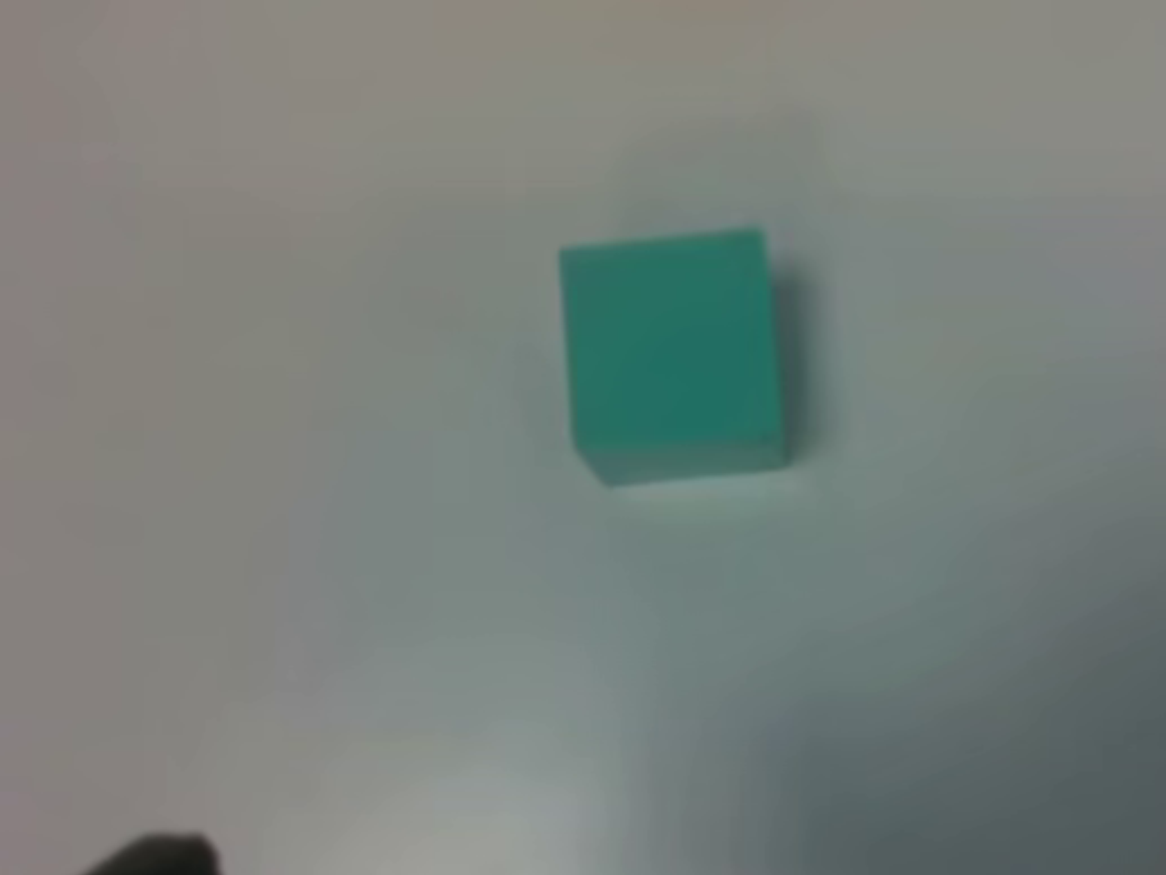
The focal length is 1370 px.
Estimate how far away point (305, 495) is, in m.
0.300
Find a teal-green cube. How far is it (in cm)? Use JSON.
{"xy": [673, 355], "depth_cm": 26.1}
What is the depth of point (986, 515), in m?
0.295
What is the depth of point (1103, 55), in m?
0.313
